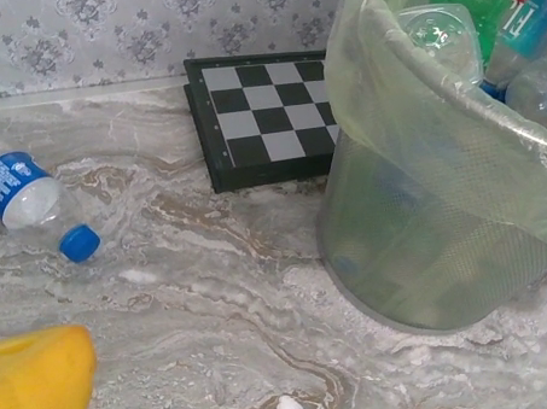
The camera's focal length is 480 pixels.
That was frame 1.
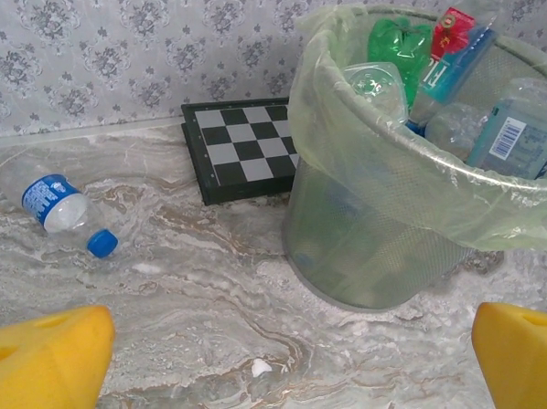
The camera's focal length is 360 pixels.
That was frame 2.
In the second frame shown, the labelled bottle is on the left.
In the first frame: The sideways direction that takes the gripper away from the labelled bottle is right.
